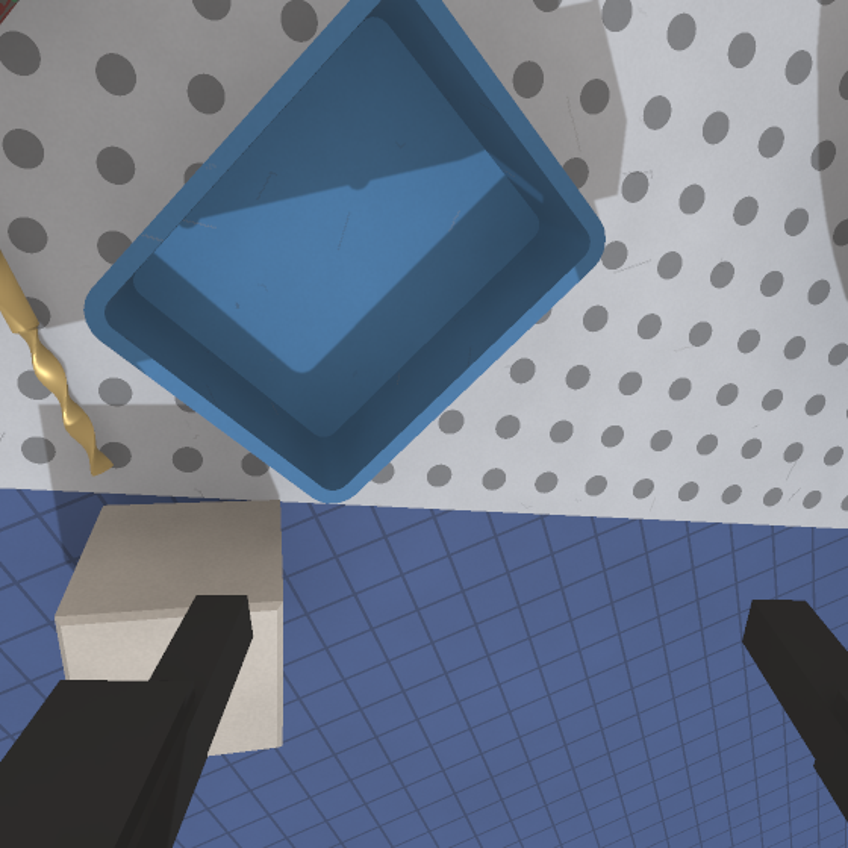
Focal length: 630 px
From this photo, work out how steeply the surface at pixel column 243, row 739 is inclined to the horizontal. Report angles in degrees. 0
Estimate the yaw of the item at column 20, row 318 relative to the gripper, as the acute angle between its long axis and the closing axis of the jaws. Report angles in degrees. 78
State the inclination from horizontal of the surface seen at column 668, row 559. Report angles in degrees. 0
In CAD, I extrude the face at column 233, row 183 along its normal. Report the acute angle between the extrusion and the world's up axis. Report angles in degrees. 0
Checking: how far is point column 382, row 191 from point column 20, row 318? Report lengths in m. 0.08
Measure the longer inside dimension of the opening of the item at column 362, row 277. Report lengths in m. 0.07
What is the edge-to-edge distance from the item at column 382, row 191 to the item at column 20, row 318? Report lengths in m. 0.02
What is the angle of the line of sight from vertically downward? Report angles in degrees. 28
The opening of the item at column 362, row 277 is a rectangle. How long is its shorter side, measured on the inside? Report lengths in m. 0.06
